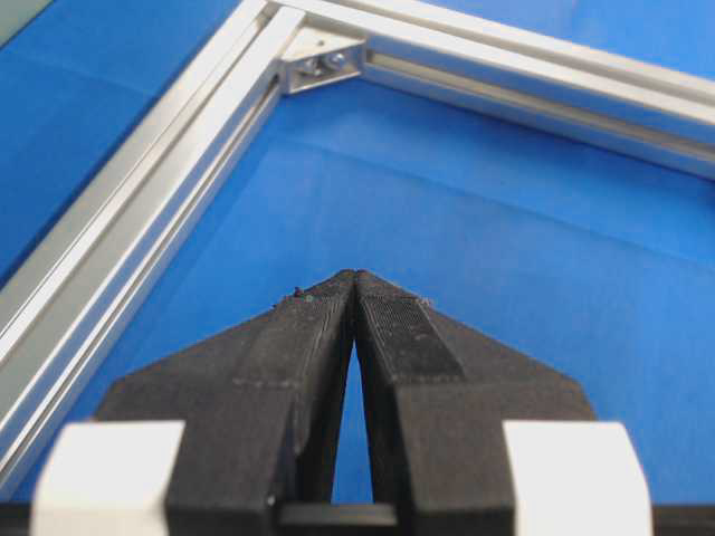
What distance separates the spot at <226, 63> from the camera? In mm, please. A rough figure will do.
About 306 mm.
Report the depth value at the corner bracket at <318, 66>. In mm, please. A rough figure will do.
About 319 mm.
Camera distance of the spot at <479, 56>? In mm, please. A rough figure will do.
About 299 mm.
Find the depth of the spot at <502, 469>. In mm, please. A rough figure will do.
About 63 mm.
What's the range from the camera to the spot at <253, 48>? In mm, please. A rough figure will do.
About 309 mm.
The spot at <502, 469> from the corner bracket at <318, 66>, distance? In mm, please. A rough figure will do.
About 278 mm.
